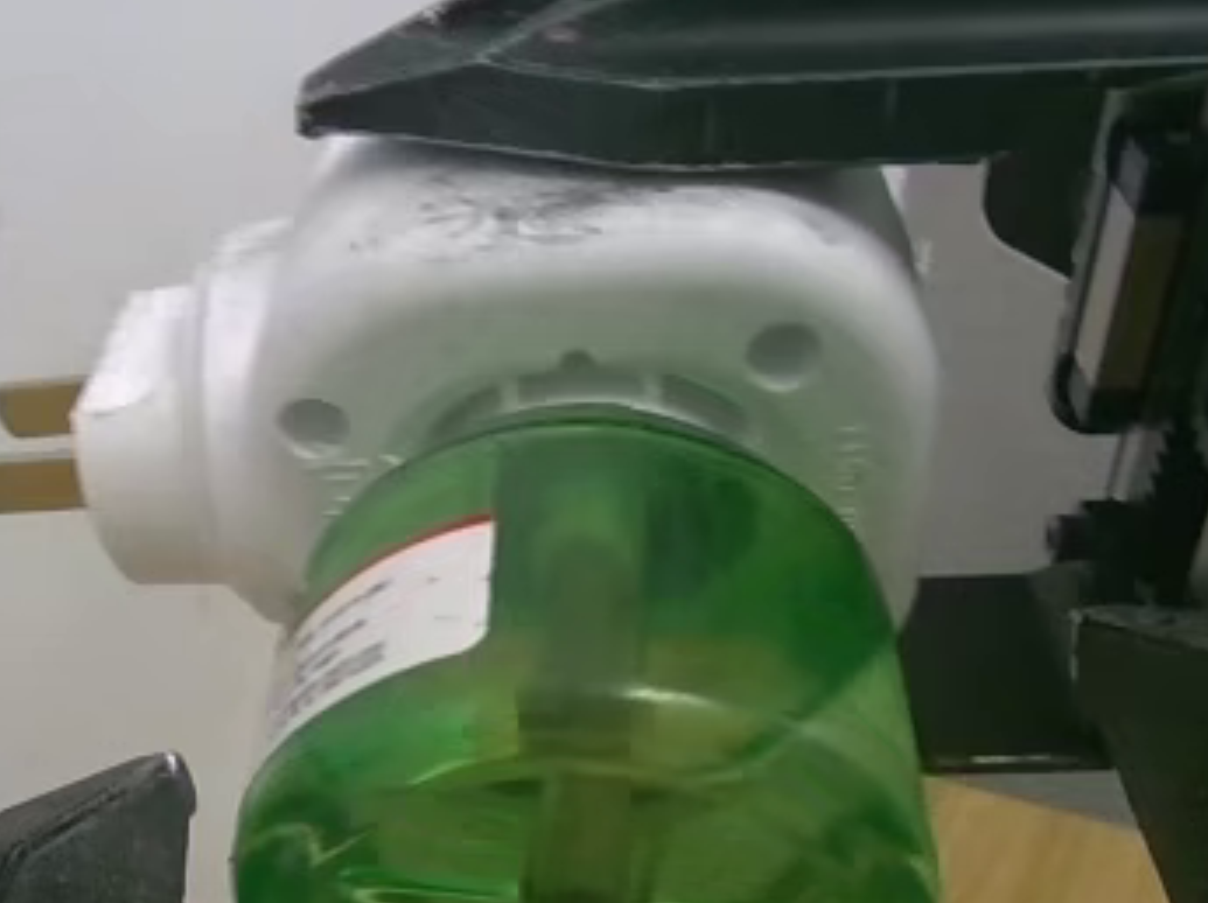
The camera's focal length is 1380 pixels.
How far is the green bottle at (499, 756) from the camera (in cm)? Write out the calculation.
True span ≈ 4.2 cm
Edge pixels: (267, 756), (915, 756)
Span in pixels = 915 − 267 = 648 px
Depth = focal length × true span / span in pixels = 1380 × 4.2 / 648 = 8.9 cm
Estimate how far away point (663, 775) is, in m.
0.084
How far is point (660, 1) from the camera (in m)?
0.094
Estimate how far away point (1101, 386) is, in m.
0.124
